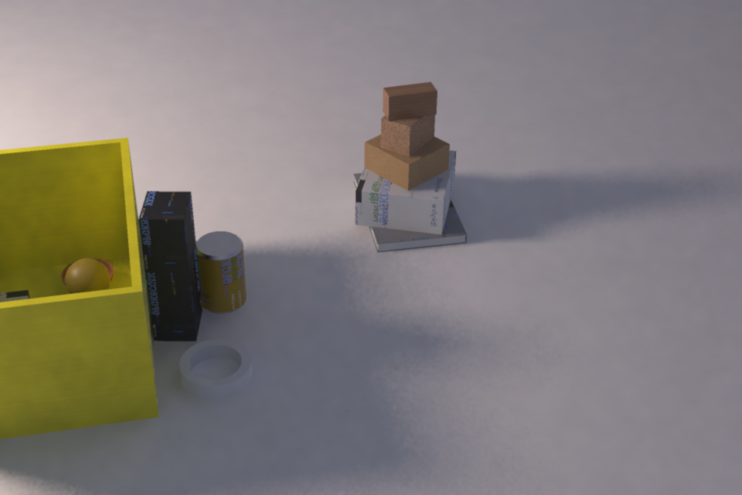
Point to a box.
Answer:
(171,265)

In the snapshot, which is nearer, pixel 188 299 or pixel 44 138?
pixel 188 299

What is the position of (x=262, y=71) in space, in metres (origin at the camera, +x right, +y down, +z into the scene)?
(-0.232, -0.375, 2.472)

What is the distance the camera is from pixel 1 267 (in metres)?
1.87

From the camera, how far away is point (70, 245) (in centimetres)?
187.5

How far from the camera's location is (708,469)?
153.9 cm

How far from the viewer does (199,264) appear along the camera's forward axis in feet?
5.75

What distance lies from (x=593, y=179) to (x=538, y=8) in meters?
0.76

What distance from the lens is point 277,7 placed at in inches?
108.06

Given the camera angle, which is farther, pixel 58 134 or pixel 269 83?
pixel 269 83

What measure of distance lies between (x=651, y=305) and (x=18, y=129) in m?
1.25

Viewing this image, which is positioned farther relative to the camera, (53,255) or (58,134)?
(58,134)

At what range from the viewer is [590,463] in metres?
1.54

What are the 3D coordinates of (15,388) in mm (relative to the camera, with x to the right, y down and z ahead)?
(-468, 186, 1528)

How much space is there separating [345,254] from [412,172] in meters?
0.18

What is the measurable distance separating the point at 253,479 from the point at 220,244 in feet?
1.31

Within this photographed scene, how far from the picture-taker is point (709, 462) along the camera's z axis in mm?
1549

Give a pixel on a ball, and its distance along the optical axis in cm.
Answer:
(86, 276), 173.6 cm

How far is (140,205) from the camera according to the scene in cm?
204.5
